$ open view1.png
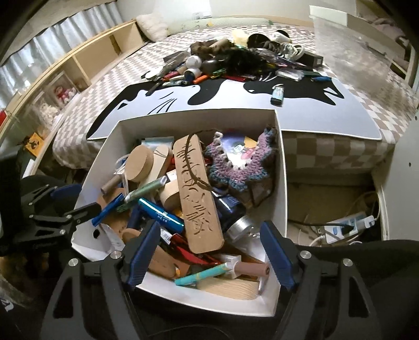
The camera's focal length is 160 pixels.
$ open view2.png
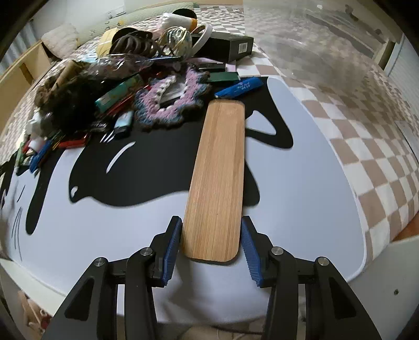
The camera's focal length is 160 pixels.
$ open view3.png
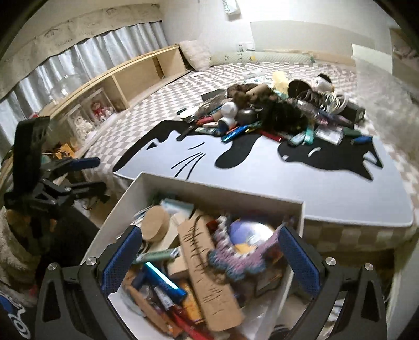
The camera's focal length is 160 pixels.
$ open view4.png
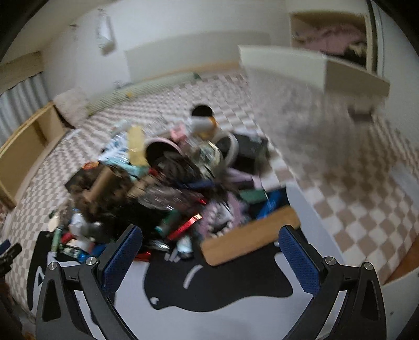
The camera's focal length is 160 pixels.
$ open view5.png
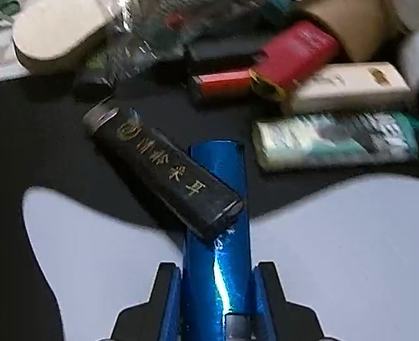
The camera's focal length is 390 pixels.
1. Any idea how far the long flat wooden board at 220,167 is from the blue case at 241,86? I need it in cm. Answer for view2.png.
13.3
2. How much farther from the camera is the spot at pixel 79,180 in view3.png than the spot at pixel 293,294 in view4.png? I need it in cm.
58.5
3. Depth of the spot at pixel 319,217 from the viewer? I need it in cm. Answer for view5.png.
13.5
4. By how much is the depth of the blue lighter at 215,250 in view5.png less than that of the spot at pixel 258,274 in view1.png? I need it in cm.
4.6
